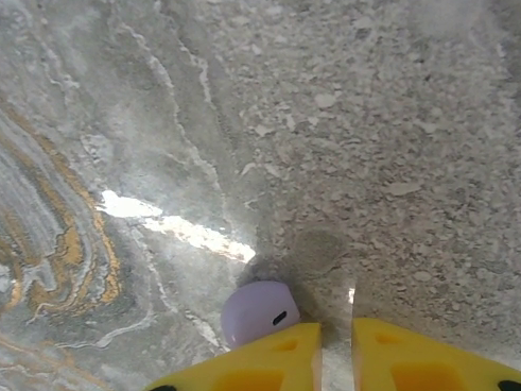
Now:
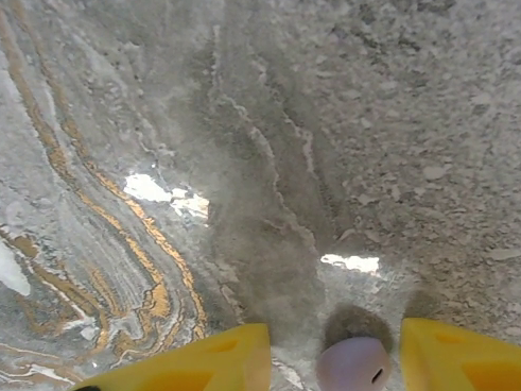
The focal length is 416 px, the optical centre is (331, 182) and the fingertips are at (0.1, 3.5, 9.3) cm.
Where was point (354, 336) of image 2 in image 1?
[262, 280]
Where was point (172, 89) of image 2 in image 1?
[74, 18]
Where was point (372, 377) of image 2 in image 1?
[274, 319]
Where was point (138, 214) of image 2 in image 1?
[47, 150]
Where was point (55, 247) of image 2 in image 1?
out of view
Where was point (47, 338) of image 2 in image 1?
out of view
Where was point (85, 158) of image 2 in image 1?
out of view
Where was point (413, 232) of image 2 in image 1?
[311, 165]
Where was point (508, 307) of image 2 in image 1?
[414, 249]
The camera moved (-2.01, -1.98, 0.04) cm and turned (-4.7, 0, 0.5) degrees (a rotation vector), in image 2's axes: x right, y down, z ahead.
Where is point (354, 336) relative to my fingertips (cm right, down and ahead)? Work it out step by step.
Same point in image 1: (262, 280)
Lens distortion: small
With the camera's turn undone = (262, 280) rotated by (4.7, 0, -0.5) degrees = (264, 245)
Parallax in y = 245 − 336 = -91 px
Pixels from centre = 245 − 182 = 63 px
Depth = (focal length × move down − pixels from centre × move ahead) / parallax = (416 × (-1.98) − 63 × 0.04) / (-91) = (-823.68 − 2.52) / (-91) = -826.2 / (-91) = 9.1 cm
Right of the camera = (x − centre x) × depth / focal length = (354 − 331) × 9.1 / 416 = 0.5 cm
Down from the camera = (y − centre y) × depth / focal length = (336 − 182) × 9.1 / 416 = 3.4 cm
From the fingertips = (right, down, depth) − fingertips = (0.5, 3.4, 9.1) − (0.1, 3.5, 9.3) = (0.4, -0.1, -0.2) cm
Between the fingers? yes
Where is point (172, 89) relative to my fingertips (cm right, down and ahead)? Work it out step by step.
Same point in image 1: (74, 18)
Lens distortion: small
With the camera's turn undone = (74, 18) rotated by (4.7, 0, -0.5) degrees = (63, -20)
Parallax in x = 63 − 172 = -109 px
Pixels from centre = 63 − 331 = -268 px
Depth = (focal length × move right − pixels from centre × move ahead) / parallax = (416 × (-2.01) − (-268) × 0.04) / (-109) = (-836.16 − (-10.72)) / (-109) = -825.44 / (-109) = 7.6 cm
Right of the camera = (x − centre x) × depth / focal length = (172 − 331) × 7.6 / 416 = -2.9 cm
Down from the camera = (y − centre y) × depth / focal length = (89 − 182) × 7.6 / 416 = -1.7 cm
From the fingertips = (right, down, depth) − fingertips = (-2.9, -1.7, 7.6) − (0.1, 3.5, 9.3) = (-3.0, -5.2, -1.7) cm
Between the fingers? no
